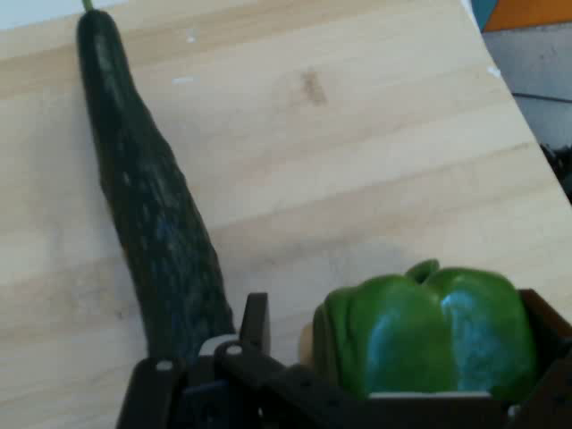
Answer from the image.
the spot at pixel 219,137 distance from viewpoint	266 millimeters
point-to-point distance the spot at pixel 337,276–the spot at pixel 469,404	136 millimeters
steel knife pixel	can't see any steel knife
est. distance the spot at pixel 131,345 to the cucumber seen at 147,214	57 millimeters
